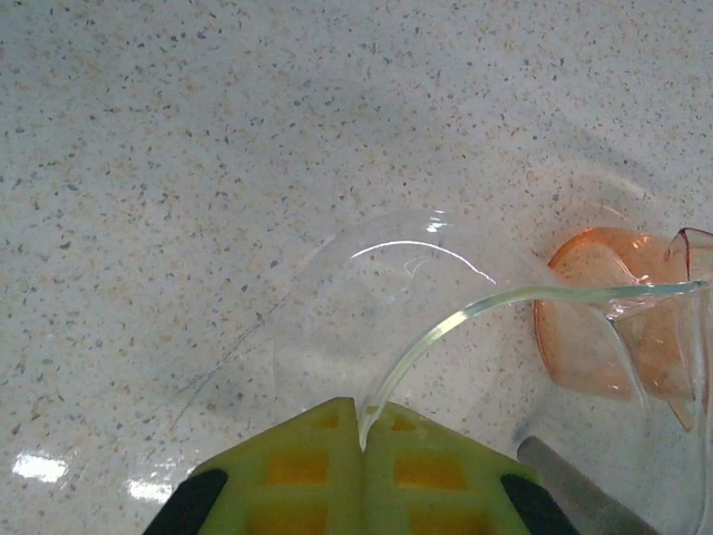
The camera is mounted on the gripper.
(1) In this picture, how far from the camera is the spot at pixel (586, 457) in millimeters?
Solution: 285 mm
(2) More than 110 mm between the camera and the spot at pixel (342, 134)?
Solution: yes
(3) Depth estimate for the spot at pixel (230, 158), please. I need it in millimeters.
Solution: 210 mm
(4) Verify: the spot at pixel (486, 426) has smaller depth from the camera than the spot at pixel (679, 480).
Solution: yes
